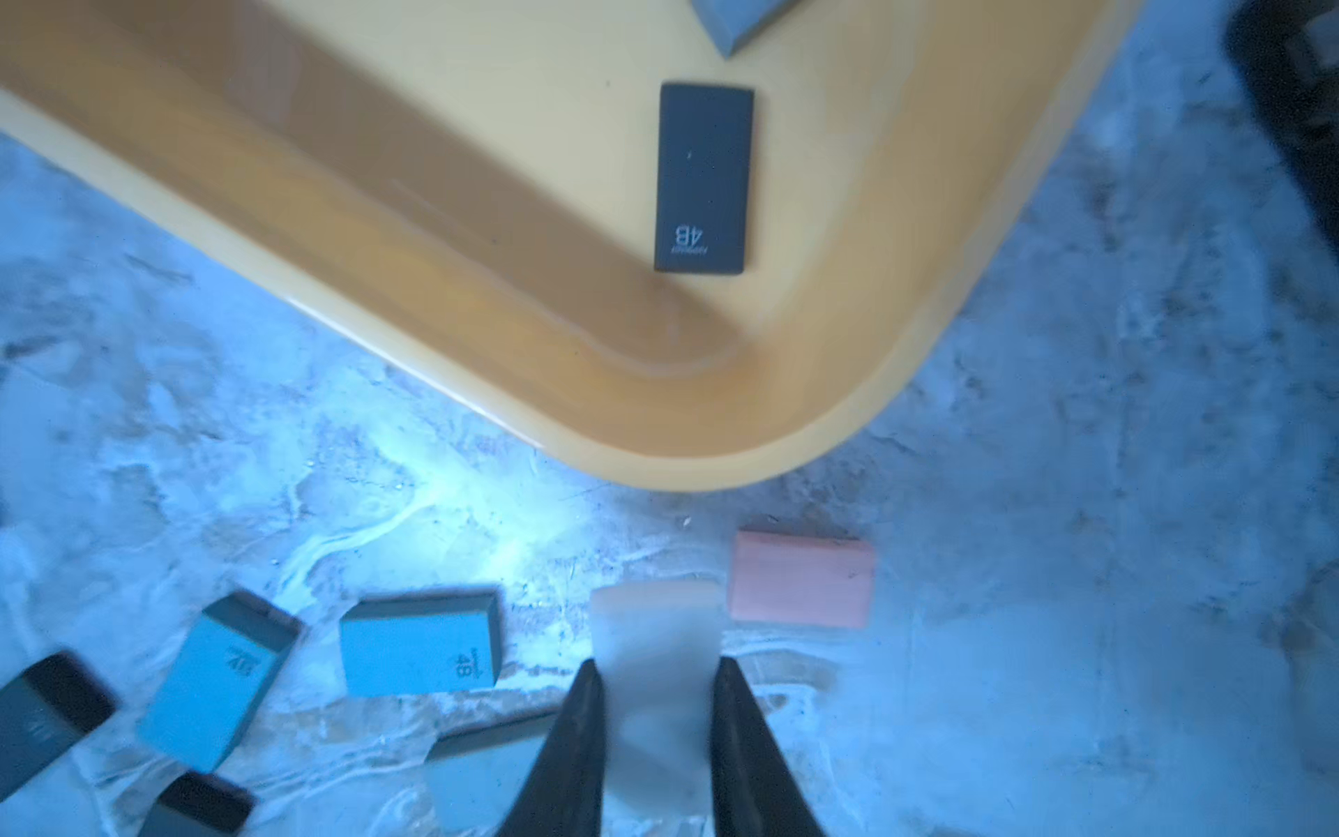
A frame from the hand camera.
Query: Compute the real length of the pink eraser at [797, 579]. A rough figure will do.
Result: 4cm
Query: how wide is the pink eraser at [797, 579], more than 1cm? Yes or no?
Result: yes
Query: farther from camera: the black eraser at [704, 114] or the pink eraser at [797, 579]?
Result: the pink eraser
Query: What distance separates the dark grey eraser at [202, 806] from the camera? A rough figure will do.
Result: 15cm
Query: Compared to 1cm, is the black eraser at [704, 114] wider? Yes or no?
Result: yes
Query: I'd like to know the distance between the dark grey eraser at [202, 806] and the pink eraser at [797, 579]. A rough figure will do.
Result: 20cm
